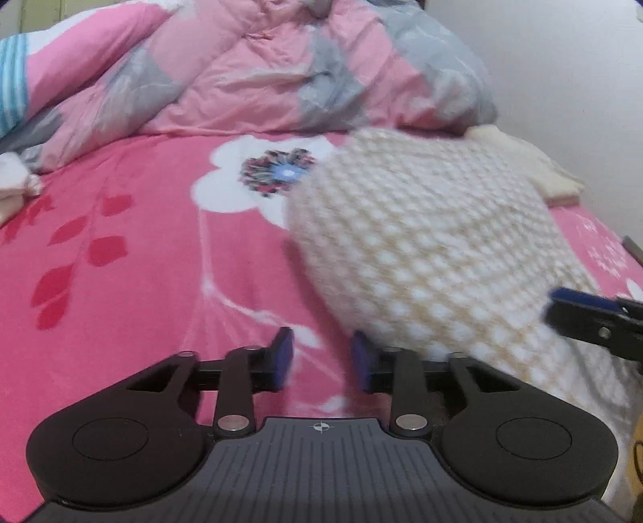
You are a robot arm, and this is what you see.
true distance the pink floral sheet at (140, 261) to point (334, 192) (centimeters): 17.3
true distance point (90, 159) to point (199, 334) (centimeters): 39.1
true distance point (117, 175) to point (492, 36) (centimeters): 180.9
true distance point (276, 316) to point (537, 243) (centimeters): 19.4
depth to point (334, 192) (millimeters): 194
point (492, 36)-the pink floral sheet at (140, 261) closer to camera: pink floral sheet at (140, 261)
